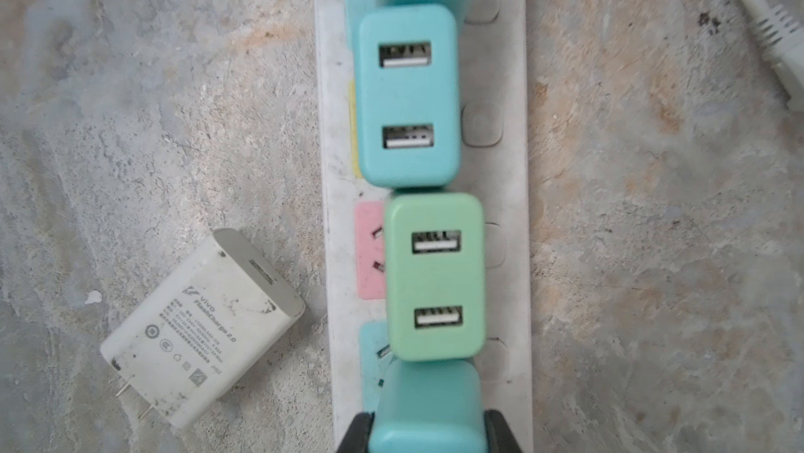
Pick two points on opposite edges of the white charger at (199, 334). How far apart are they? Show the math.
True size ~ 4.5 cm
Edges: (155, 290), (241, 375)
Apparent size = sqrt((241 - 155)**2 + (375 - 290)**2) = 121 px
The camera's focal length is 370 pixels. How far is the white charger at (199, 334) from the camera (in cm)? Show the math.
Depth = focal length * true size / apparent size = 370 * 4.5 / 121 = 13.8 cm
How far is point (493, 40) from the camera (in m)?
0.16
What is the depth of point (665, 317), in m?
0.19
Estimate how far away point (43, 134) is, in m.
0.16
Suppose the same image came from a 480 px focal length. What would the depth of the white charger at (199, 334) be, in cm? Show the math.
Depth = focal length * true size / apparent size = 480 * 4.5 / 121 = 17.9 cm
